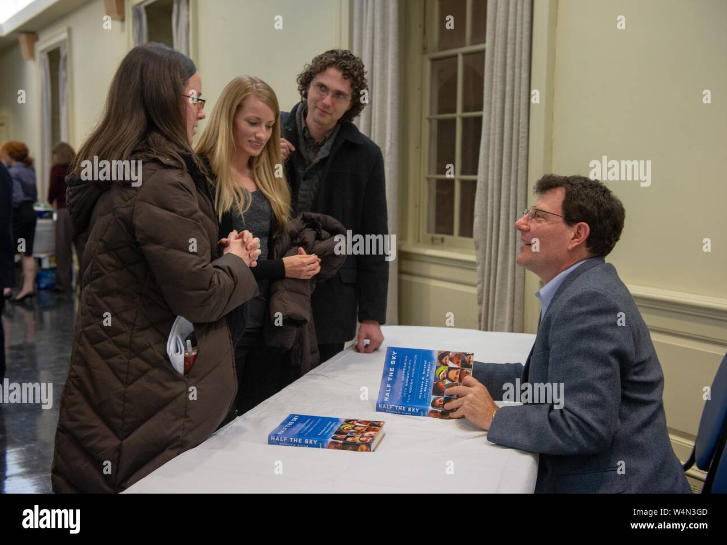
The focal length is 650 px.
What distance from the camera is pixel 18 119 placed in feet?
42.6

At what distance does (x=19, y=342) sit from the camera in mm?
5788

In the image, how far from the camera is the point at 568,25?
341 centimetres

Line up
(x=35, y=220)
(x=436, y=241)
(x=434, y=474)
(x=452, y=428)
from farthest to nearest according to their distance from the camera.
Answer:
(x=35, y=220)
(x=436, y=241)
(x=452, y=428)
(x=434, y=474)

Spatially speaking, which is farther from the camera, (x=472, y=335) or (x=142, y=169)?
(x=472, y=335)

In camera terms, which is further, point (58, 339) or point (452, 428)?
point (58, 339)

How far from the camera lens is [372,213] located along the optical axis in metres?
2.61

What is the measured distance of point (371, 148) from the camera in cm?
261

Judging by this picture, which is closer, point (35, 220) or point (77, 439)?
point (77, 439)

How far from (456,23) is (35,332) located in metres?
4.70

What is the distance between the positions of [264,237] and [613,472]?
1274mm

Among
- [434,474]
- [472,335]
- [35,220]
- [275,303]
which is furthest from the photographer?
[35,220]

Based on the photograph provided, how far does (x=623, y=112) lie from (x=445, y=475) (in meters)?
2.42

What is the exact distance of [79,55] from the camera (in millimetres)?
9900

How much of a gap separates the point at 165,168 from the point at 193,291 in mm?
292

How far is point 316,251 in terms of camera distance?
223cm

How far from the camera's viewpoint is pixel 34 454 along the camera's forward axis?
3.45 m

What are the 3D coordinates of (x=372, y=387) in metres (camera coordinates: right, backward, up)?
(0.03, -2.02, -0.36)

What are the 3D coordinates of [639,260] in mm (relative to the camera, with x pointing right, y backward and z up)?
(1361, -3206, 59)

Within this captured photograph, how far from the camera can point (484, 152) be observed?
3.90 metres

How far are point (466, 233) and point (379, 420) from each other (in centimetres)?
299

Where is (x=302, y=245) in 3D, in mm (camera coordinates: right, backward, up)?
(-208, -2231, 92)
